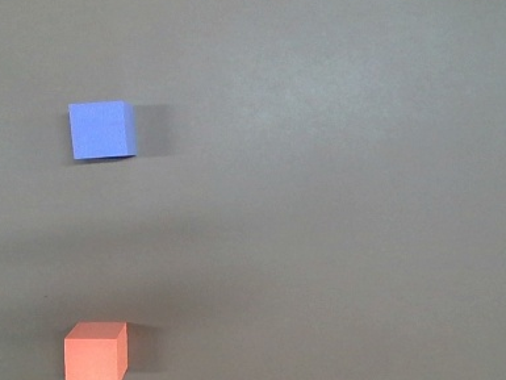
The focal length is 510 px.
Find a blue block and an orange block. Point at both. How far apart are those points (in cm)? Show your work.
Blue block: pixel (100, 125), depth ≈ 55.0 cm
Orange block: pixel (95, 343), depth ≈ 59.1 cm
Difference across the image ≈ 24.7 cm
Depth difference = 59.1 - 55.0 = 4.1 cm
Distance = √(difference across the image² + depth difference²) = √(24.7² + 4.1²) = 25.0 cm
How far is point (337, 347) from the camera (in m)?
0.649
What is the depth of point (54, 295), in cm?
64.3
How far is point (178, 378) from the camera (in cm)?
65.7
